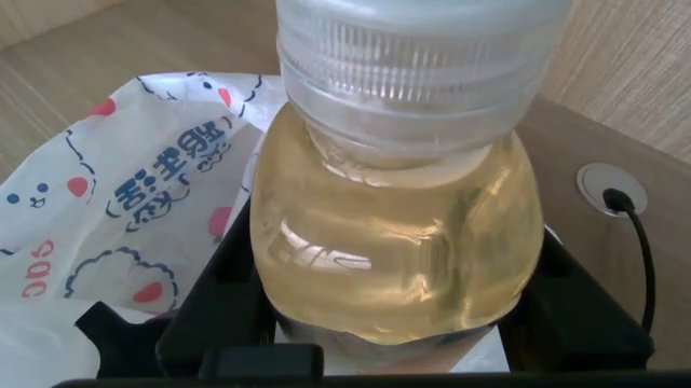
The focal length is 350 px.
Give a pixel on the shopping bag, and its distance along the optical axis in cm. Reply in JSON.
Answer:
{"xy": [129, 216], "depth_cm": 24.7}

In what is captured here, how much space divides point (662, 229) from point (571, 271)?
12.13 inches

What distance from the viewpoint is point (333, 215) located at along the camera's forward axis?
0.234ft

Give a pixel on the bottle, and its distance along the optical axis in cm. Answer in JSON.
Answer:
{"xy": [400, 248], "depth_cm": 6.9}

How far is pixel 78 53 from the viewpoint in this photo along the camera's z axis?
0.400 m

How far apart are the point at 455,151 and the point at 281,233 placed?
0.039 metres

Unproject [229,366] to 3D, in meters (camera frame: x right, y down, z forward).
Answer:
(-0.020, 0.030, 0.060)

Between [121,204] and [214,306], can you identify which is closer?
[214,306]

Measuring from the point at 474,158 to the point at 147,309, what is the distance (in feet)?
0.757

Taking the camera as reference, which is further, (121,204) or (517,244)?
(121,204)

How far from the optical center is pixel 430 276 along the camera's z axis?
0.227ft

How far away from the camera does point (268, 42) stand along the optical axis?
0.431 m

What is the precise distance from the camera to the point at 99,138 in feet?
0.705

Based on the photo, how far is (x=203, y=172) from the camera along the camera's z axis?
0.914 feet

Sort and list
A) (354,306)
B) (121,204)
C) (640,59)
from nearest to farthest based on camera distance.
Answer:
(354,306), (121,204), (640,59)

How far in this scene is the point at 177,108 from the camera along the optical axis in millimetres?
259

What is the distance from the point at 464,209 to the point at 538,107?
1.223 ft

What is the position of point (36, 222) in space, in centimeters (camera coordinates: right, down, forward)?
(-15.6, 1.6, 17.6)

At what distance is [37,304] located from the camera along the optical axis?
0.186 meters
